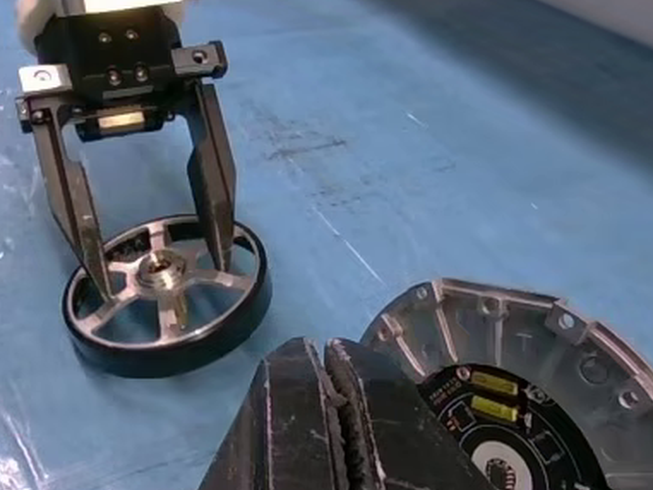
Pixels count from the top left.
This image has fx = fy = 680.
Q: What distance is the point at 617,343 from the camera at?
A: Depth: 5.1 in.
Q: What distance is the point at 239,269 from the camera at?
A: Depth: 11.6 in.
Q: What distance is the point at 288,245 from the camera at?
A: Depth: 13.5 in.
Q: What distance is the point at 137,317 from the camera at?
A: Depth: 10.8 in.
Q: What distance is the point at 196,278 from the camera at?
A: Depth: 11.1 in.
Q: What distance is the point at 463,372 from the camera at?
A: Depth: 6.3 in.
